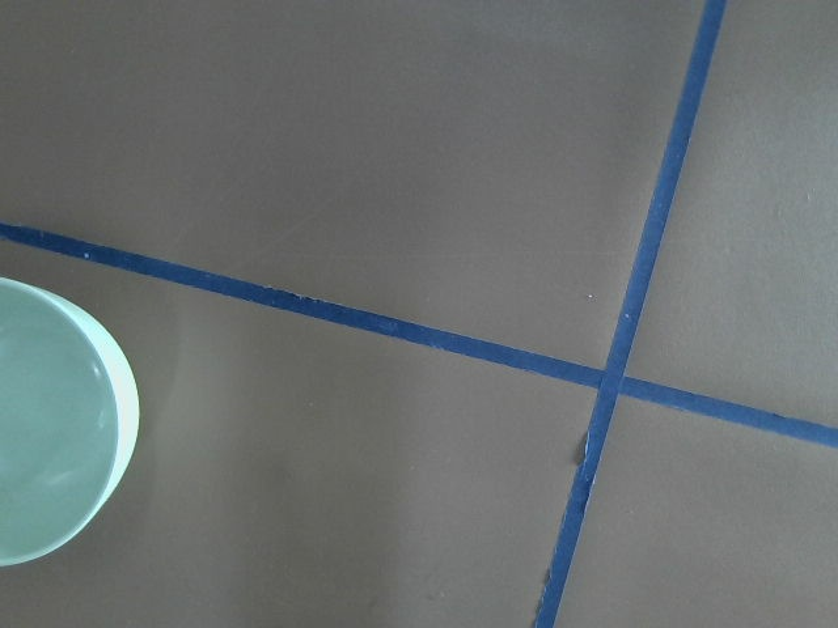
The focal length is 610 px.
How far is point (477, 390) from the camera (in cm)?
32.0
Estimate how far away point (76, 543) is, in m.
0.339
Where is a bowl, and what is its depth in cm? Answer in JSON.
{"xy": [68, 389], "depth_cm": 32.3}
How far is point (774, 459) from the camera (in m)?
0.313
